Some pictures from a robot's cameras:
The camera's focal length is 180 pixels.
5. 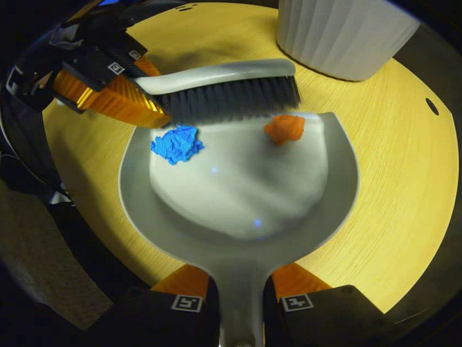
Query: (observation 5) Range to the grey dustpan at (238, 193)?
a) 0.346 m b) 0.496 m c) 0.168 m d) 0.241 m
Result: c
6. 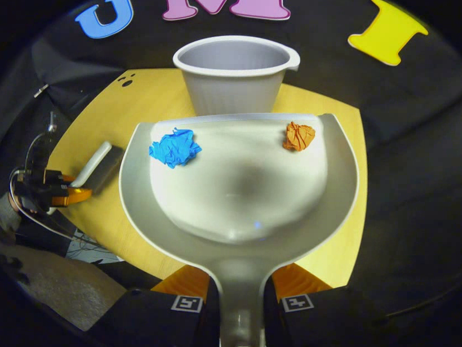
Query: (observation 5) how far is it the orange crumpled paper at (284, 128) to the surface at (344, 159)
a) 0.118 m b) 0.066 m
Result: b
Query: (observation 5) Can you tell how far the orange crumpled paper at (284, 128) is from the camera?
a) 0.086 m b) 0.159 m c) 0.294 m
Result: b
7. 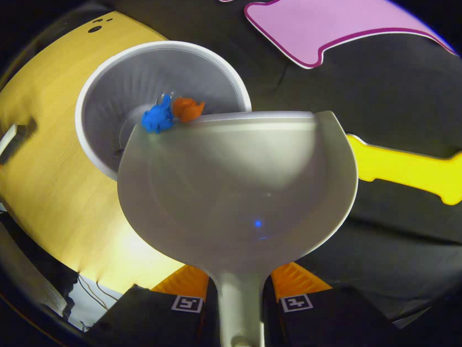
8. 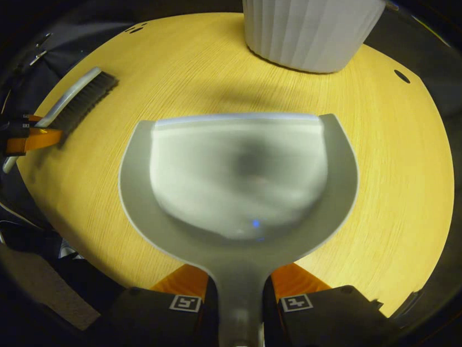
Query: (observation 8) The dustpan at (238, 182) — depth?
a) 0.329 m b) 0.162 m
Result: b
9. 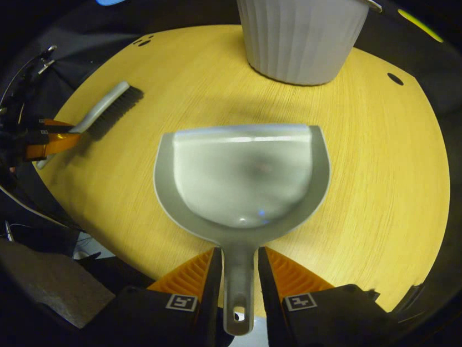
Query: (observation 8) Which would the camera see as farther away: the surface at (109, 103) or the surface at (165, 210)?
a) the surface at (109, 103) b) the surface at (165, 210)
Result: a
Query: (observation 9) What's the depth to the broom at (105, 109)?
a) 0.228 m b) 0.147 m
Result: a
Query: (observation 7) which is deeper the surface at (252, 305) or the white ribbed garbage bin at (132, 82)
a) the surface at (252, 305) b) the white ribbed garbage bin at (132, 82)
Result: b
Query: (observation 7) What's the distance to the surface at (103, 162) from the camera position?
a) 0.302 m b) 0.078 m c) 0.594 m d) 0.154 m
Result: d
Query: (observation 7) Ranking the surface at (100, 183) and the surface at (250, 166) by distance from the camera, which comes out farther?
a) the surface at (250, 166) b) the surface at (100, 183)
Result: b
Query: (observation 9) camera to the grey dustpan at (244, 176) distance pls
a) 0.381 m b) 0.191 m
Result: b
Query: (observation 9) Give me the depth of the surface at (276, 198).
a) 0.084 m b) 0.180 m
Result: b
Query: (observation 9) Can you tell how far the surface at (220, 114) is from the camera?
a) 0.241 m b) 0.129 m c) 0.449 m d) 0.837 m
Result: a
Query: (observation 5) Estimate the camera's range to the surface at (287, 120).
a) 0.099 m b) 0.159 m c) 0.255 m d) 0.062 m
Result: b
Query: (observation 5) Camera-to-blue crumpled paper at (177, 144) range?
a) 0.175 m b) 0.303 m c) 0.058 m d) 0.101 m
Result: a
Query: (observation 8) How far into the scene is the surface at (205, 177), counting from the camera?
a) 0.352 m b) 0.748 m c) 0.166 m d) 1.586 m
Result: c
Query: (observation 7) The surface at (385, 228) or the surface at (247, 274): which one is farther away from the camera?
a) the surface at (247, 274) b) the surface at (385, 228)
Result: b
